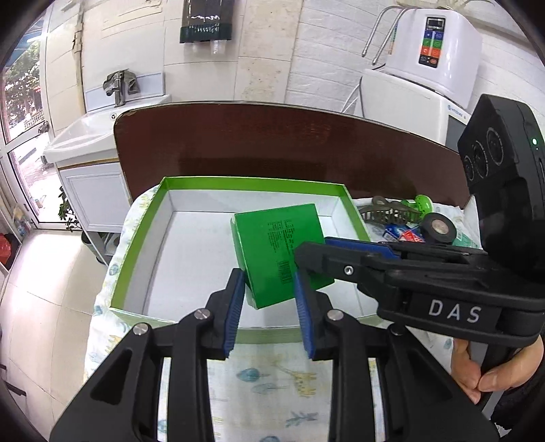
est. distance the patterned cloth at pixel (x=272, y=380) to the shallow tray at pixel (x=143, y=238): 0.21 meters
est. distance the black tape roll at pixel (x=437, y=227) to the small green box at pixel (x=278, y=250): 0.30 meters
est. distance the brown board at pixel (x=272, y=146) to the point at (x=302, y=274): 0.22 meters
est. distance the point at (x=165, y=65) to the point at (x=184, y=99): 0.16 meters
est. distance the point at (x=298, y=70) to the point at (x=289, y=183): 0.57 meters
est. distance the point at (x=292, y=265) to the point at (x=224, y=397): 0.15 meters
